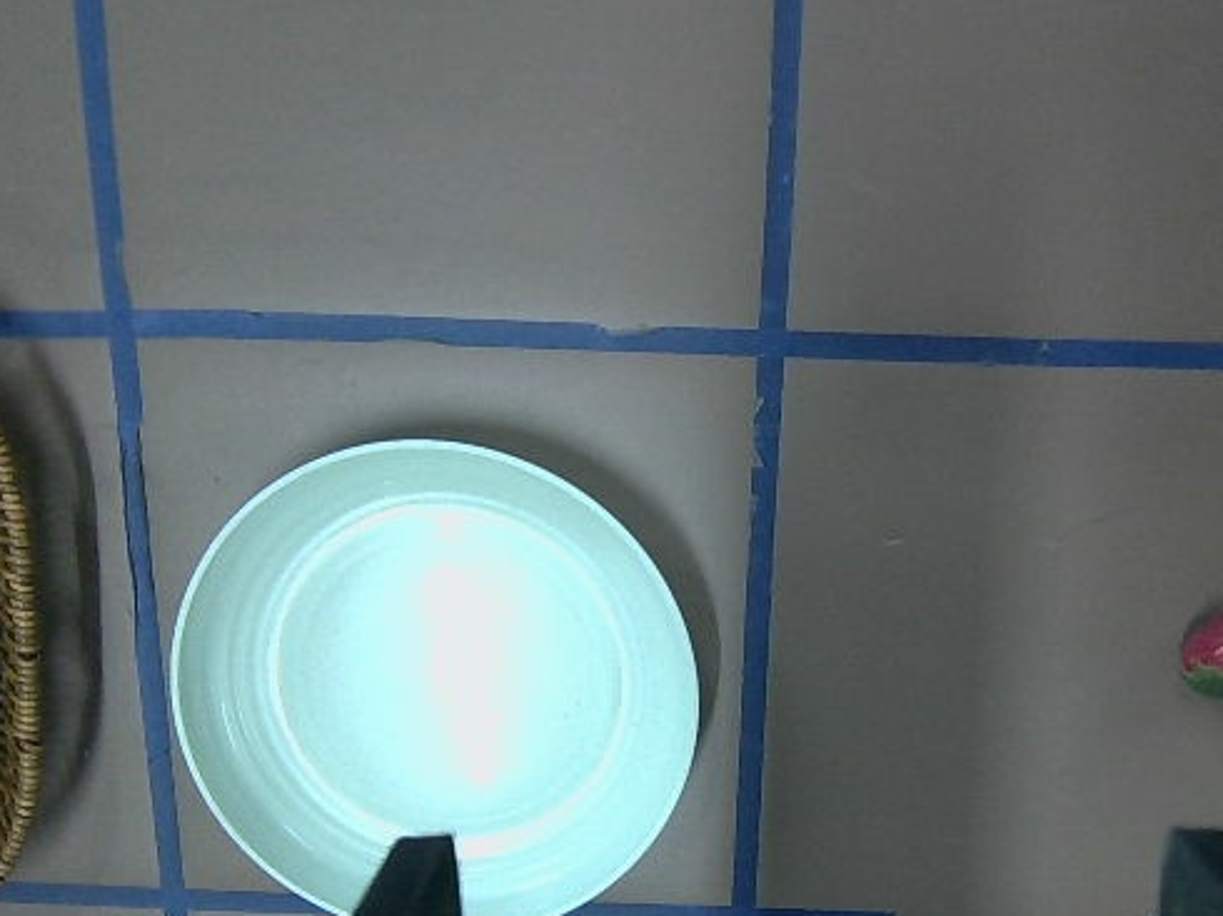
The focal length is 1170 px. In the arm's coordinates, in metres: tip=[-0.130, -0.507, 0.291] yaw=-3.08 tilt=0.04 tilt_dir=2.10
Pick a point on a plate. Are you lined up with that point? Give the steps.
Plate: pixel (433, 690)
Where the gripper would land: (758, 501)
Error right in the picture ≈ -0.128 m
Error up in the picture ≈ -0.071 m
Picture right, in the arm's axes = (cos(yaw), sin(yaw)) = (cos(-3.08), sin(-3.08)) = (-0.998, -0.062)
Picture up, in the arm's axes = (-sin(yaw), cos(yaw)) = (0.062, -0.998)
Move = error right × picture right + error up × picture up = -0.128 × (-0.998, -0.062) + (-0.071) × (0.062, -0.998) = (0.123, 0.079) m
Goal = tip + move = (-0.130, -0.507) + (0.123, 0.079) = (-0.007, -0.428) m
Distance to move = √(0.123² + 0.079²) = 0.146 m
Lined up (within 0.02 m)? 0.146 ≥ 0.02, so no
